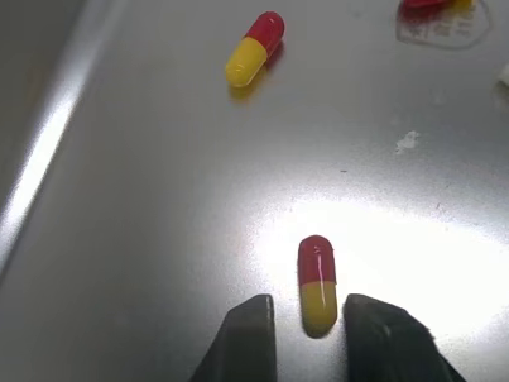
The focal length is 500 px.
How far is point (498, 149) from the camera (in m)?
0.113
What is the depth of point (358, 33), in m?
0.125
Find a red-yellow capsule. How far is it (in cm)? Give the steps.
Position in the image: (315, 253)
Edge pixels: (314, 235), (320, 335)
Span in pixels = sqrt((320 - 314)**2 + (335 - 235)**2) = 100 px
True span ~ 2.1 cm
Depth = focal length * true span / span in pixels = 500 * 2.1 / 100 = 10.5 cm
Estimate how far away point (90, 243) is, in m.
0.111
